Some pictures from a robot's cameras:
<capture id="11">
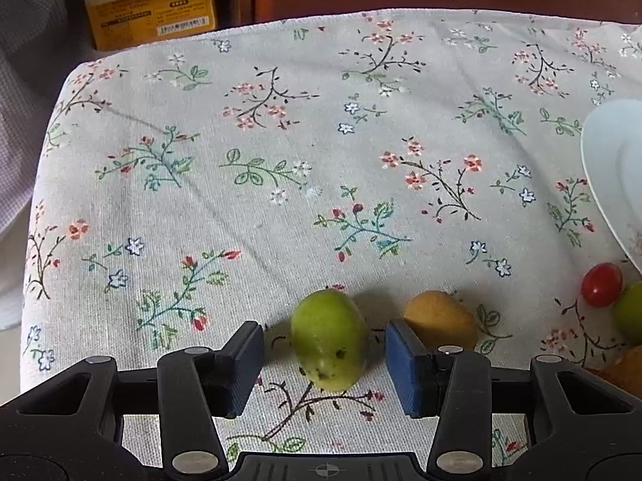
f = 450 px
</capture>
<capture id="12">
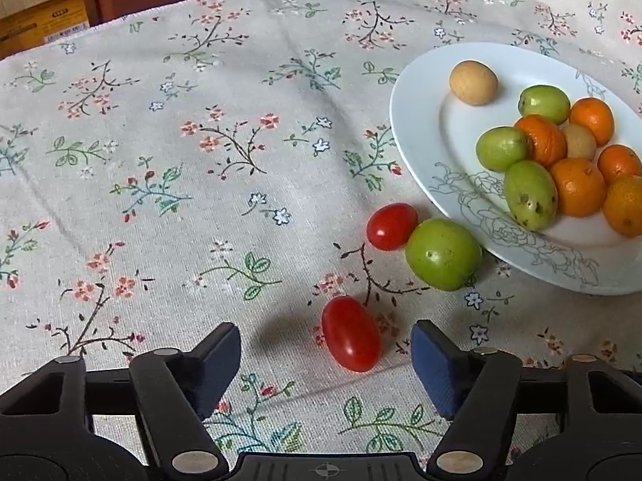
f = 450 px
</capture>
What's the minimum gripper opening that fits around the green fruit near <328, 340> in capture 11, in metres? 0.028 m
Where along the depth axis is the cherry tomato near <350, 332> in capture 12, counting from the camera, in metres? 0.167 m
